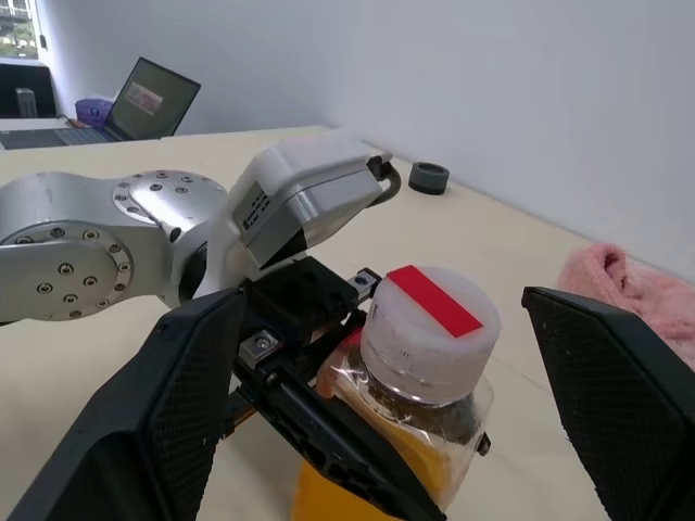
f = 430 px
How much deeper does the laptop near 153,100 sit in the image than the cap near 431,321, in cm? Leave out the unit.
88.3

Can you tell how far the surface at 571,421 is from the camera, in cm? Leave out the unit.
8.4

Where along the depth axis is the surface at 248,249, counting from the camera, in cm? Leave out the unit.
14.7

